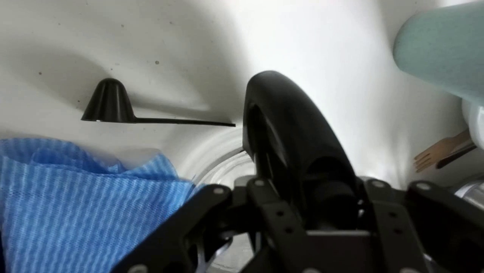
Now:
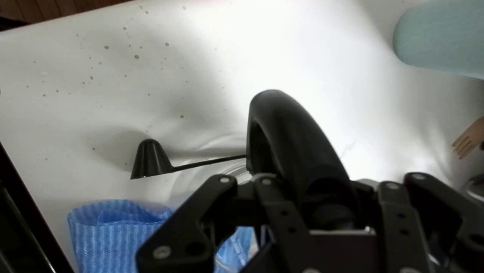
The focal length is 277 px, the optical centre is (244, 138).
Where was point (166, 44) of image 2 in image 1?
out of view
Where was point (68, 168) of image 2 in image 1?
[3, 89]
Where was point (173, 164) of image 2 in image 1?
[136, 114]
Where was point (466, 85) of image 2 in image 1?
[444, 105]
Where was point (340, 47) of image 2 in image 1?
[344, 33]
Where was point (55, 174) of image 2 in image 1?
out of view
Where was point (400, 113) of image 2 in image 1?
[379, 116]
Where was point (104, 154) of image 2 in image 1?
[53, 83]
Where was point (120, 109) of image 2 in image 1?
[84, 33]
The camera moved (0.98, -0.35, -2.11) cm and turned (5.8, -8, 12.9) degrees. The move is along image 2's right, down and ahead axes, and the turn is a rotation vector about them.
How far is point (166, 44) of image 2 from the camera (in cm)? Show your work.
Match in image 1: out of view, so can't triangulate
Depth: about 21.8 cm
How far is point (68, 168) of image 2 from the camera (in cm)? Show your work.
Match in image 1: (3, 89)
Lens distortion: small
Corrected for the turn = (3, 89) rotated by (-5.8, 8, -12.9) degrees = (63, 166)
Parallax in x = 63 - 68 = -5 px, too small to triangulate
Depth: about 22.7 cm
